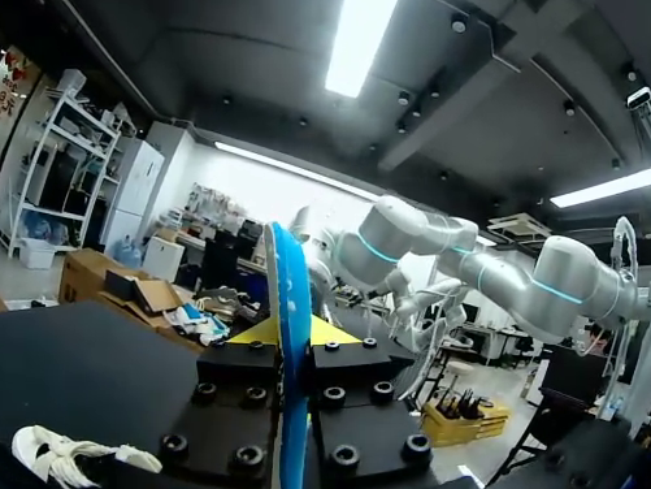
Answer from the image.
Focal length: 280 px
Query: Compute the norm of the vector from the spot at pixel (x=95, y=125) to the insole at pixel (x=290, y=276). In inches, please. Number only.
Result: 141.9
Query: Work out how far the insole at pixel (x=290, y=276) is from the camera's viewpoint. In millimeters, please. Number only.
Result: 108
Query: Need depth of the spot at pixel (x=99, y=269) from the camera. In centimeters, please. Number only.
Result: 127.1
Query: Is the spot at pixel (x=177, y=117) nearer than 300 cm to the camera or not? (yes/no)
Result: no
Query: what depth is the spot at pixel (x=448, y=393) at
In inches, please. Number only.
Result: 79.2
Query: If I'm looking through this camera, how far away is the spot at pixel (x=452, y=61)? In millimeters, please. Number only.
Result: 2141
